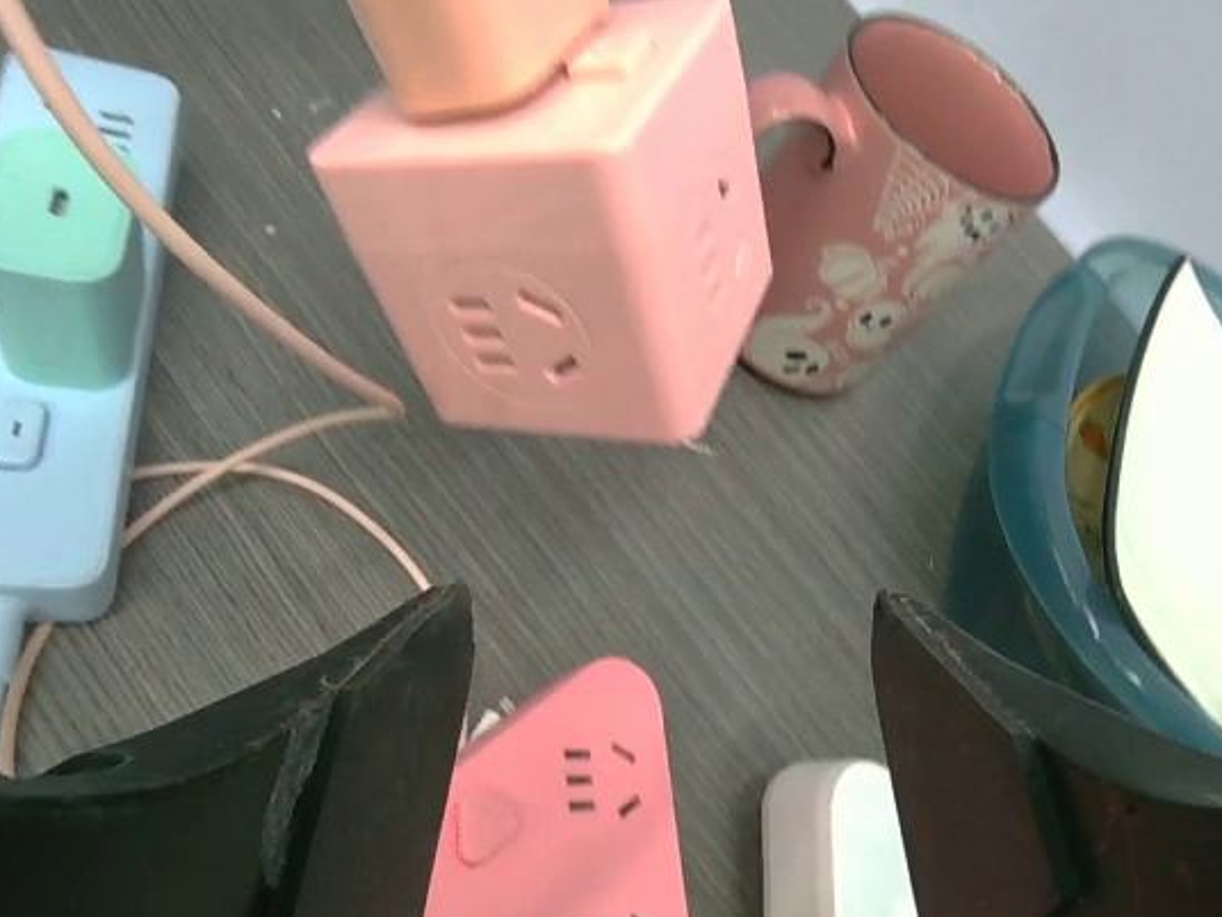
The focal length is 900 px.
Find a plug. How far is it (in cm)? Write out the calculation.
Position in the image: (55, 247)
Edges: (47, 129), (67, 386)
Apparent size = sqrt((67 - 47)^2 + (386 - 129)^2) = 258 px
Physical size ≈ 5.8 cm
Depth = focal length * physical size / apparent size = 900 * 5.8 / 258 = 20.2 cm
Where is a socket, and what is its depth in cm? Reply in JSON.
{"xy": [39, 452], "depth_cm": 20.7}
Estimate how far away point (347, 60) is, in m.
0.350
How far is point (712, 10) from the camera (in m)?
0.153
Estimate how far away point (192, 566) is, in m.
0.240
